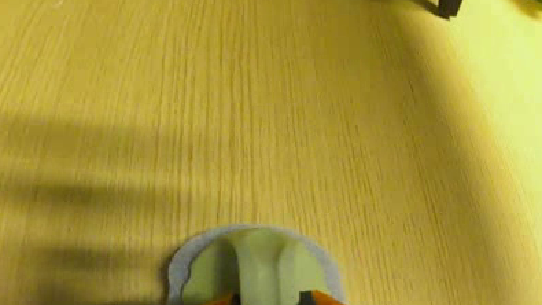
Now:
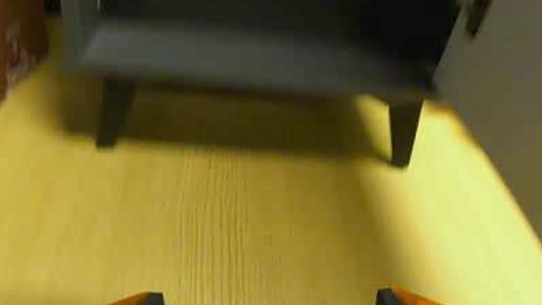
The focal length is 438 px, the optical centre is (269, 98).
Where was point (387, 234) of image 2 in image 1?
[437, 92]
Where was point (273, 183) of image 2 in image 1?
[291, 13]
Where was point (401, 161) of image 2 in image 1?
[449, 10]
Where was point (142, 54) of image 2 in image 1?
out of view
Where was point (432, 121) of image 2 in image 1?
out of view
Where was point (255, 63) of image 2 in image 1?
out of view
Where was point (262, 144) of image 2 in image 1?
out of view
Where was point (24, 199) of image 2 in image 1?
out of view
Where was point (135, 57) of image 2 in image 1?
out of view
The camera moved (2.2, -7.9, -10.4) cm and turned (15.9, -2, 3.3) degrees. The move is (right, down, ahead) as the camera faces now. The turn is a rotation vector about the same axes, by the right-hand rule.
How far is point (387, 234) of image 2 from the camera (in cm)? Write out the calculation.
Match in image 1: (437, 92)
Lens distortion: too large to triangulate
Estimated depth ≈ 39.2 cm
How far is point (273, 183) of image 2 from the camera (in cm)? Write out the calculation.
Match in image 1: (291, 13)
Lens distortion: too large to triangulate
Estimated depth ≈ 43.1 cm
